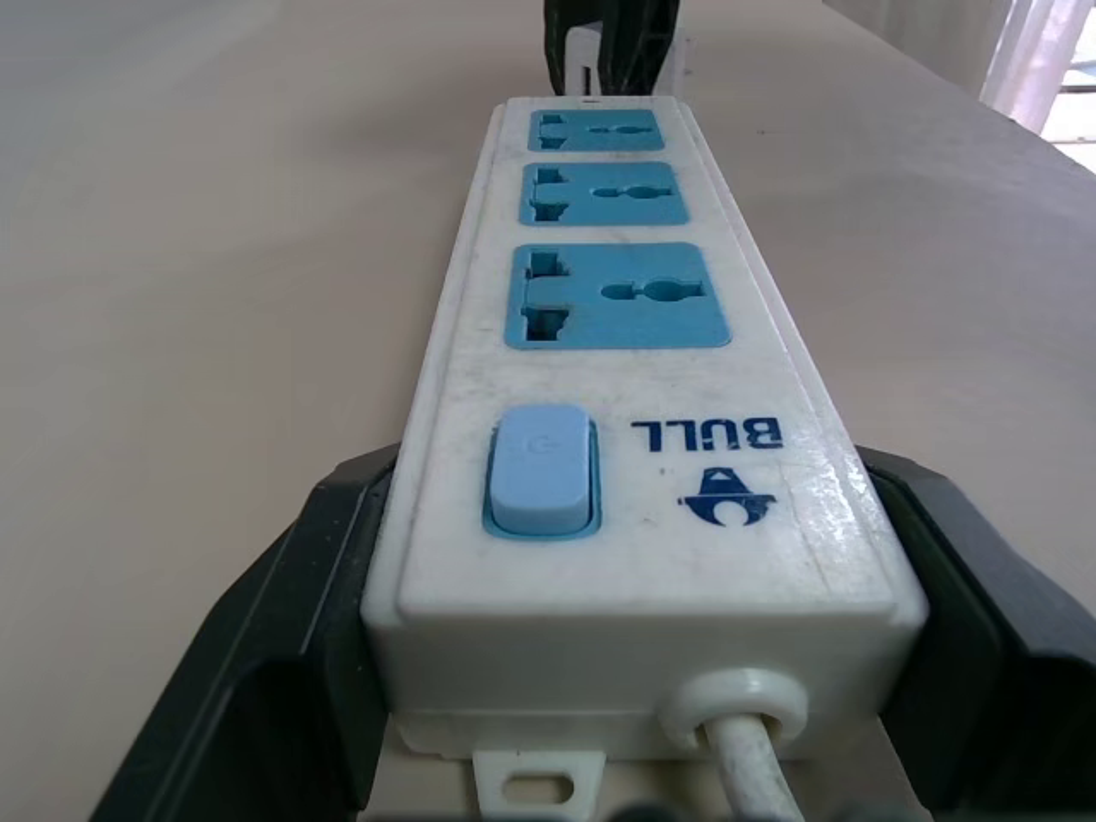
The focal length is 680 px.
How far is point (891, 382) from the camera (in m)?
0.142
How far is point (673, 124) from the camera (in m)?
0.183
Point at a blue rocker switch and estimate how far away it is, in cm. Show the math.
Pixel: (538, 487)
Edge pixels: (490, 470), (589, 470)
Size in the image = 589 - 490 = 99 px
Actual size ~ 1.1 cm
Depth = focal length * actual size / size in the image = 680 * 1.1 / 99 = 7.6 cm
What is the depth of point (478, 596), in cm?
6.5
